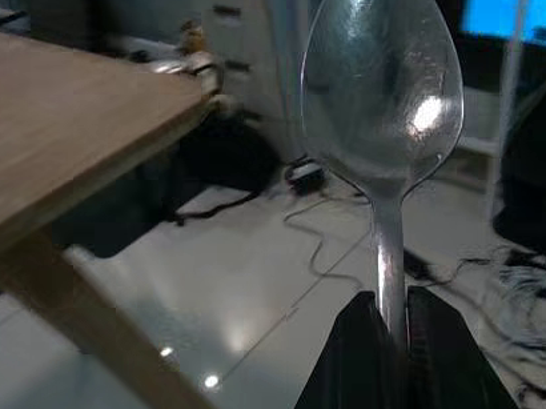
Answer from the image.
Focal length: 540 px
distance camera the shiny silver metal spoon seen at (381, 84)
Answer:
13cm.
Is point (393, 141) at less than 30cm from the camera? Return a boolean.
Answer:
True
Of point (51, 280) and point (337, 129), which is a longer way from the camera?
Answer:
Point (51, 280).
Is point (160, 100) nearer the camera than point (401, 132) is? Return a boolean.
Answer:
False
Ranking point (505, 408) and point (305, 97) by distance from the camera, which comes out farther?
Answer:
Point (305, 97).
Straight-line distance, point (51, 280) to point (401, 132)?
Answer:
35cm.
